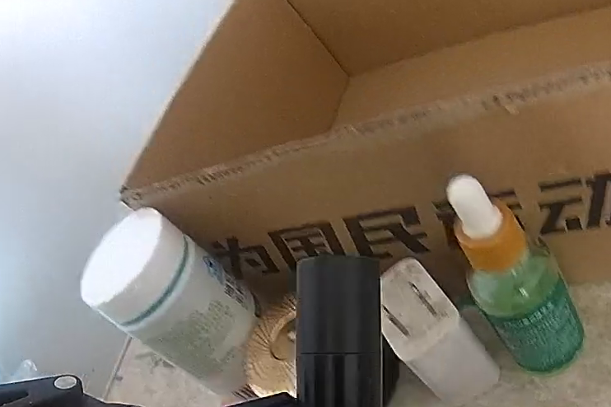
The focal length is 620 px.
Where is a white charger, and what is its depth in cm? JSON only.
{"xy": [438, 339], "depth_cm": 22.0}
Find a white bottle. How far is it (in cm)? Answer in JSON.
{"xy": [162, 297], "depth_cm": 25.2}
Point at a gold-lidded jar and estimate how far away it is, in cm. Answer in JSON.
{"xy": [273, 347], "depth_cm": 26.7}
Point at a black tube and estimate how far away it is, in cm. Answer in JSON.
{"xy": [338, 388], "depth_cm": 14.0}
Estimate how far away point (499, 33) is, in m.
0.382
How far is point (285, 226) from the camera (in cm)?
26.4
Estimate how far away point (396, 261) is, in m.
0.266
